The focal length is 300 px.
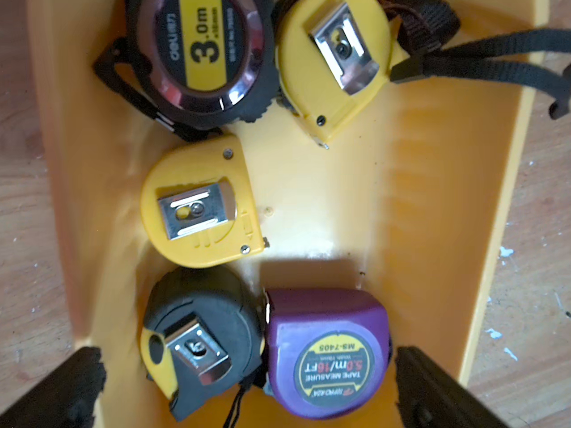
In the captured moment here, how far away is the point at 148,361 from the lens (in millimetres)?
144

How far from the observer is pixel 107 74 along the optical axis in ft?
0.33

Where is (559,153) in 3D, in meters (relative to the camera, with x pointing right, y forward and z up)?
(0.179, 0.227, 0.039)

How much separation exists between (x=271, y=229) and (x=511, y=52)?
0.12m

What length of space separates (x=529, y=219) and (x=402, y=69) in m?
0.17

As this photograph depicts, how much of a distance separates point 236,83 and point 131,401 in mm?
141

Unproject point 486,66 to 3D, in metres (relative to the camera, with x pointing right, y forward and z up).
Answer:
(0.068, 0.113, 0.048)

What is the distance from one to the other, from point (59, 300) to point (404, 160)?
205 mm

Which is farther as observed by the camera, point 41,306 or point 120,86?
point 41,306

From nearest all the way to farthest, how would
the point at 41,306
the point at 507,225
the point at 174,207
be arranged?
1. the point at 174,207
2. the point at 41,306
3. the point at 507,225

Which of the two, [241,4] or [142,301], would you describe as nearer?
[241,4]

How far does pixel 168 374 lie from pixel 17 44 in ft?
0.53

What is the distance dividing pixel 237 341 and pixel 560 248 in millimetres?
249

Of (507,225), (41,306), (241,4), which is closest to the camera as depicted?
(241,4)

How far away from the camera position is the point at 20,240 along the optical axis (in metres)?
0.14

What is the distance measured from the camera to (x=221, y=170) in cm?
13.4

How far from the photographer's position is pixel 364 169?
186 mm

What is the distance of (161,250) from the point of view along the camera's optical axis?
13.5cm

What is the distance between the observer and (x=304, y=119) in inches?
5.58

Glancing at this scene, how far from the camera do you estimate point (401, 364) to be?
0.322 feet

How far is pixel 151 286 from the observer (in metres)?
0.16

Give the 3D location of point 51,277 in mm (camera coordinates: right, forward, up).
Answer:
(-129, 150, -33)

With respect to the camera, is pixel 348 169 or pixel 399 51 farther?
pixel 348 169
